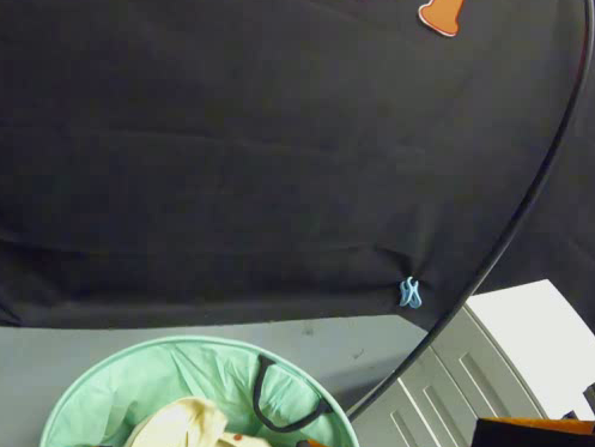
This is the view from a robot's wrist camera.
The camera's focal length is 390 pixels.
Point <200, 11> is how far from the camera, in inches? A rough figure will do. It's 20 in away.
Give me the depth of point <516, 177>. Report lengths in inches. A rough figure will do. Point <516, 177> sits about 39 in away.
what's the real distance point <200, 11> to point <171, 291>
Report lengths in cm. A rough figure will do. Looks like 76 cm.
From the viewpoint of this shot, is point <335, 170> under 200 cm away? Yep
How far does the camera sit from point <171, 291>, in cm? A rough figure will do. 95 cm.
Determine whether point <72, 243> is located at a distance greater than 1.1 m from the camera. Nope
